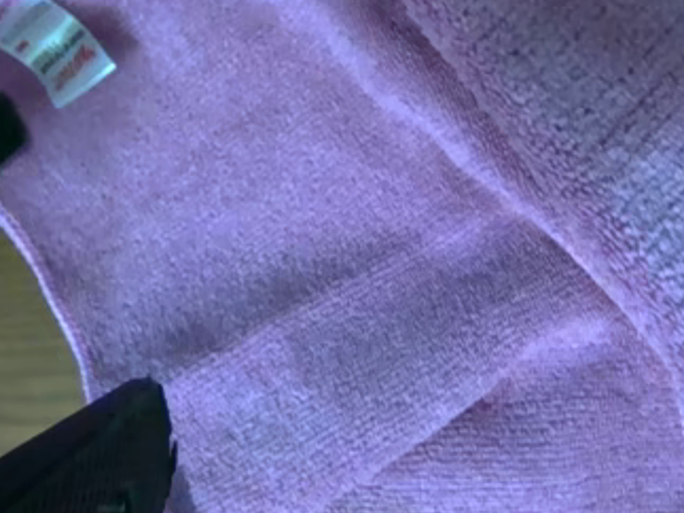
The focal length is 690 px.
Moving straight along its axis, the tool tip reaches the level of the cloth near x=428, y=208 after 10 centimetres.
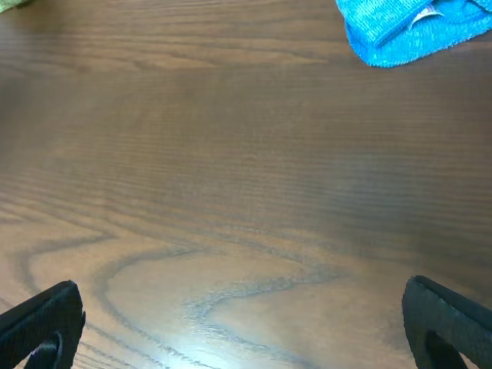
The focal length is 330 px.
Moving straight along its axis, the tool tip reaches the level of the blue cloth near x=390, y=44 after 21 centimetres.
